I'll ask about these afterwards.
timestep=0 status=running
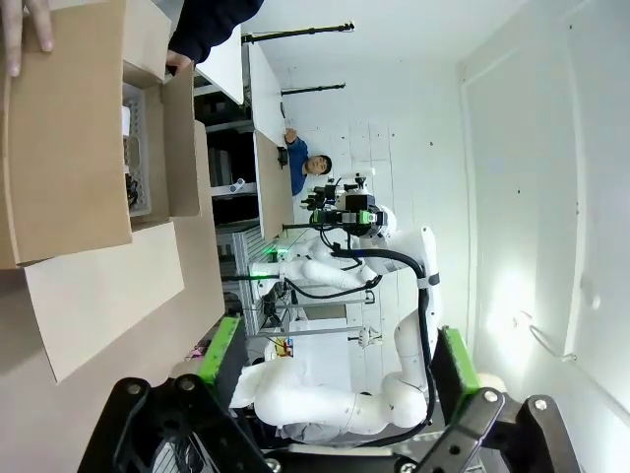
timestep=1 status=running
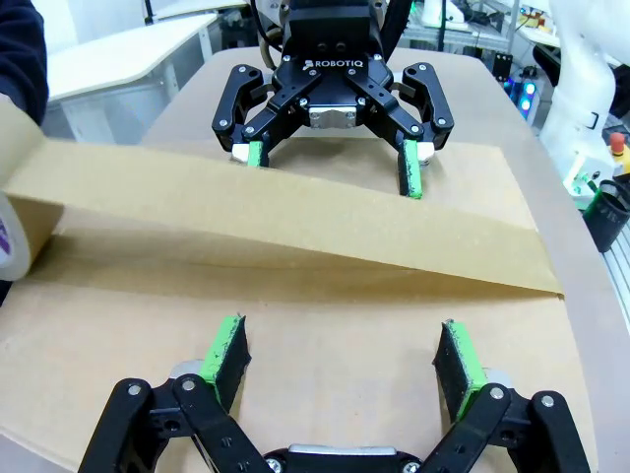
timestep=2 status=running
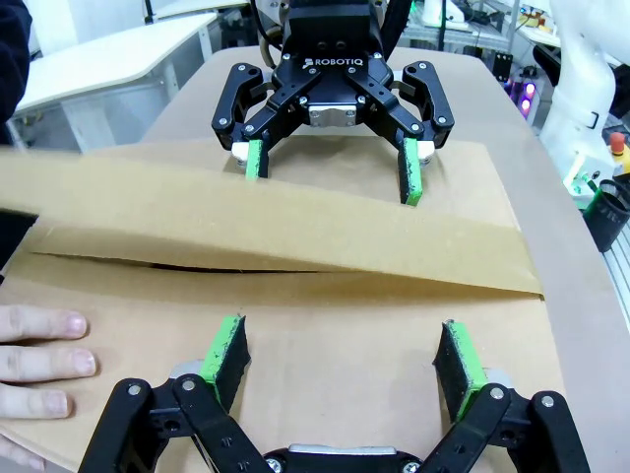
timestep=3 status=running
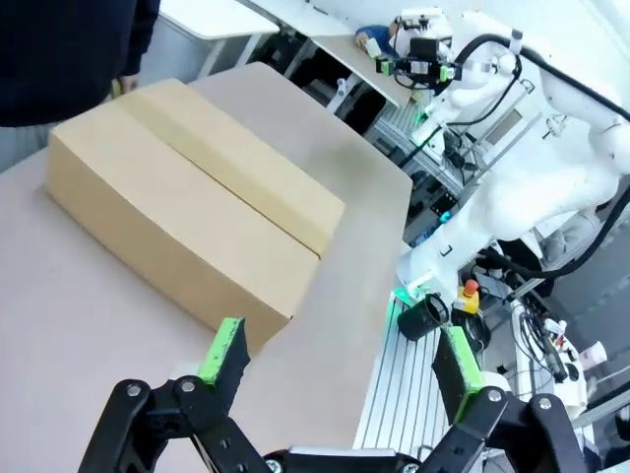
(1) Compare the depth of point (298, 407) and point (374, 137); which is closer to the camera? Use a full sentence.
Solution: Looking at point (298, 407) and point (374, 137), the camera sits closer to point (298, 407).
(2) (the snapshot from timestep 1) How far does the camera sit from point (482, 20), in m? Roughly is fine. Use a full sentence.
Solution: Point (482, 20) appears at a camera distance of 1.35 m.
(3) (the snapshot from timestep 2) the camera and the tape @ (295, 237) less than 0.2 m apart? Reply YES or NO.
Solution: YES
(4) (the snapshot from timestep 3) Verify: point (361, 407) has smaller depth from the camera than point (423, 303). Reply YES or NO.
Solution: YES
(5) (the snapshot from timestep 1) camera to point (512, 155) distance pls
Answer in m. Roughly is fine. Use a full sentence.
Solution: The range from the camera to point (512, 155) is 0.42 m.
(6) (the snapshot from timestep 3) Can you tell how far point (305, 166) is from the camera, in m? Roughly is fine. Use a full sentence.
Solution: The camera sees point (305, 166) at a depth of 0.75 m.
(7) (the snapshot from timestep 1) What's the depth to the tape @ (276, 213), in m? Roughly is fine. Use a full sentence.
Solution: The z-distance from the camera to the tape @ (276, 213) is 0.16 m.
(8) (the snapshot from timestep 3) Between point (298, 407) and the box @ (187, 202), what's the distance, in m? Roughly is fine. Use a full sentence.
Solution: The distance separating point (298, 407) and the box @ (187, 202) is roughly 0.28 m.
